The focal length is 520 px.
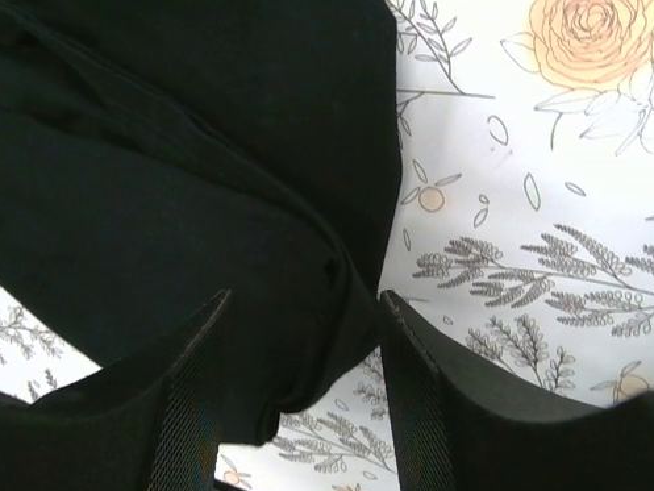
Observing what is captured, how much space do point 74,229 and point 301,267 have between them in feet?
0.362

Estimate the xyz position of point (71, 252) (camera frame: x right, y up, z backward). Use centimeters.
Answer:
(-12.0, -0.3, -23.9)

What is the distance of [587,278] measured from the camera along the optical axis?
183mm

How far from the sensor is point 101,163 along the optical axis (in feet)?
0.683

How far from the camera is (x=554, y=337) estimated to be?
0.632 feet

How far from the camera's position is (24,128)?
0.688 feet

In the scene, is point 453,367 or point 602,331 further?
point 602,331

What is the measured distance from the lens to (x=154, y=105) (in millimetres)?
194

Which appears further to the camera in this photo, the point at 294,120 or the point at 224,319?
the point at 294,120

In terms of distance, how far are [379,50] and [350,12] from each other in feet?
0.054

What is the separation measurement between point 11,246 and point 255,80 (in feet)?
0.511

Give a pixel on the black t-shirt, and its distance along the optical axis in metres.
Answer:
(125, 111), 0.197 metres

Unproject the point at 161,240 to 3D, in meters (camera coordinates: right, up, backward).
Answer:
(-0.071, 0.002, -0.218)

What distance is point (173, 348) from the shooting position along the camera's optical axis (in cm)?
10.0

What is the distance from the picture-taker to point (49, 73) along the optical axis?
200 millimetres

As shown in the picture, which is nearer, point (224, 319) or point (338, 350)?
point (224, 319)

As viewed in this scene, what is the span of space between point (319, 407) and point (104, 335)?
109 millimetres

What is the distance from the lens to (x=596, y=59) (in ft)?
0.537
